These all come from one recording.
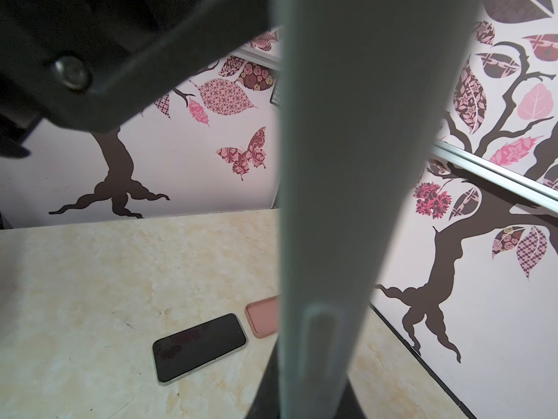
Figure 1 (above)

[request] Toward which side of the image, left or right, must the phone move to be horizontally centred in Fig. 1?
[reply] Right.
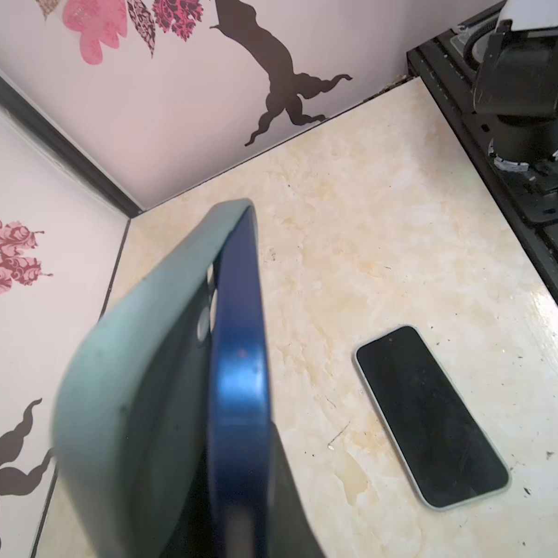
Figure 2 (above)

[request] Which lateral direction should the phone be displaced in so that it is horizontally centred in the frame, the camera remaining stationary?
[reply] Left.
